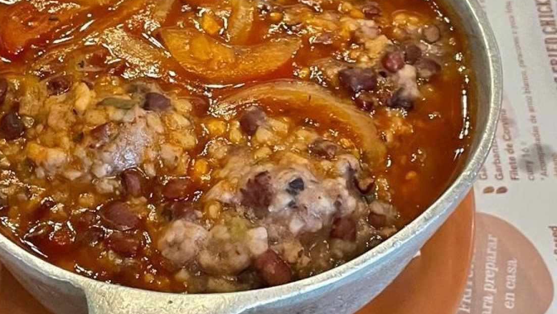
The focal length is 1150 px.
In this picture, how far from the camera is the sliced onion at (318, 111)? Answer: Roughly 325 millimetres.
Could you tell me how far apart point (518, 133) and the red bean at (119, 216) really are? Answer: Looks like 191 millimetres.
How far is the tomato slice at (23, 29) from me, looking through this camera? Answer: Close to 338 millimetres.
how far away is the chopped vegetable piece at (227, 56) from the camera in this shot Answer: Looks like 332 millimetres.
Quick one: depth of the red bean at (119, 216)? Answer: About 305 millimetres from the camera.
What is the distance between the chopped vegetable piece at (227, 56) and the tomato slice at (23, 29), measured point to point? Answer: Straight line: 61 millimetres.
